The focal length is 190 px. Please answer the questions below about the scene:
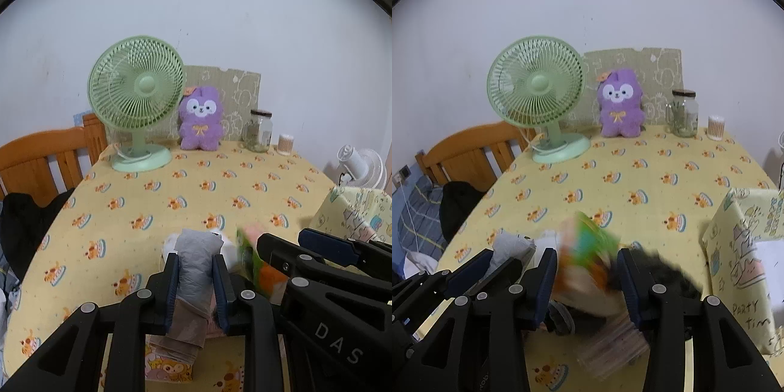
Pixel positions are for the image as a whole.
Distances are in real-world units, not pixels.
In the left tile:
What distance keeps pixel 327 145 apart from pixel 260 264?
859mm

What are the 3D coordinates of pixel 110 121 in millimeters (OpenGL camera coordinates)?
(-171, 152, -328)

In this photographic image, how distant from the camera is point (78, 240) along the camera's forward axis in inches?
9.77

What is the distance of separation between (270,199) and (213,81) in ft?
1.502

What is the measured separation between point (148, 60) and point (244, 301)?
403 mm

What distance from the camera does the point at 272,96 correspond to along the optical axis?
1.942 feet

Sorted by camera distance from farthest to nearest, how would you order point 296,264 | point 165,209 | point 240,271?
1. point 165,209
2. point 240,271
3. point 296,264

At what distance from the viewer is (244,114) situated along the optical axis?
62.8 centimetres

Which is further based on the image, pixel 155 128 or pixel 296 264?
pixel 155 128

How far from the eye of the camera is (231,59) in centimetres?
51.1

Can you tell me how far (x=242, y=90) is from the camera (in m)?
0.577

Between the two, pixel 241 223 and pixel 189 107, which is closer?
pixel 241 223

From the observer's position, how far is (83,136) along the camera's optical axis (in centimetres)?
56.3

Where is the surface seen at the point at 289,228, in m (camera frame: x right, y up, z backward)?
(0.162, -0.054, -0.287)

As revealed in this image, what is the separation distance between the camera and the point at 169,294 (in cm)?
7.4

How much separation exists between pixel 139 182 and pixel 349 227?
39.7 centimetres

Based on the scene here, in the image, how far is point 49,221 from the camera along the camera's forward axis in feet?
1.982
